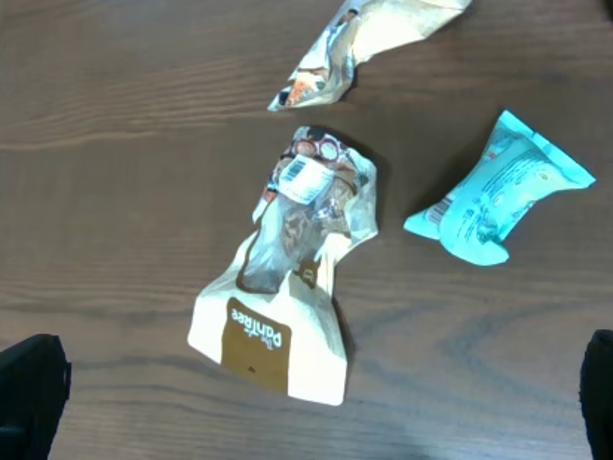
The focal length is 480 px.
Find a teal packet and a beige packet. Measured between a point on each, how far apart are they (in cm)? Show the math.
Teal packet: at (523, 169), depth ≈ 34.8 cm
Beige packet: at (266, 327), depth ≈ 37.7 cm
Difference in the image plane ≈ 22.4 cm
Depth difference = 37.7 − 34.8 = 2.9 cm
Total distance = √(difference in the image plane² + depth difference²) = √(22.4² + 2.9²) = 22.6 cm
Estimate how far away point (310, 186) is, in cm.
41.1
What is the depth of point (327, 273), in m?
0.405
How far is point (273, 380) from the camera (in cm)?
38.4
